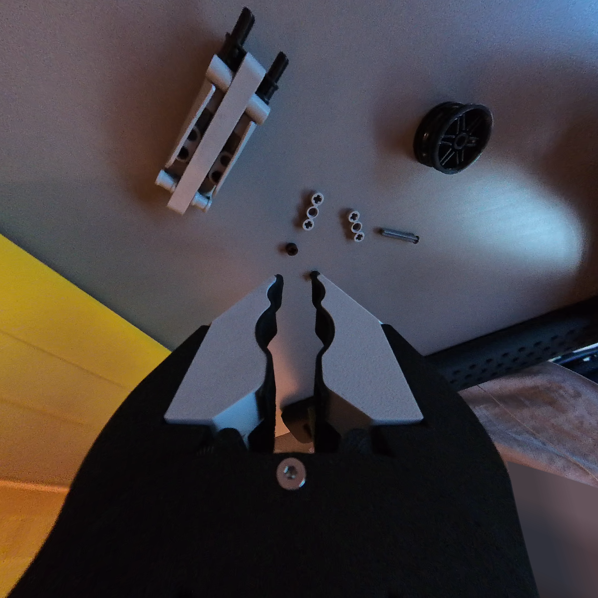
Prompt: Distance of the grey table located at (420,48) relative to the black wheel located at (453,139) (m)? A rough figure will do.
Response: 0.04

Prompt: What's the depth of the small black bush located at (291,249) in this frame (m)? A rough figure will do.
Response: 0.17

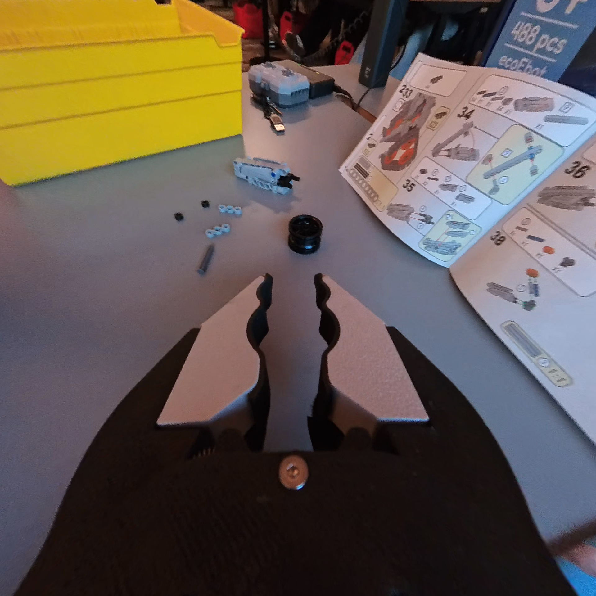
Prompt: Distance of the black wheel located at (304,237) relative to the booklet located at (467,177) (m)? A rough figure will do.
Response: 0.13

Prompt: What's the depth of the dark axle located at (205,258) in this frame (m)? A rough figure will do.
Response: 0.21

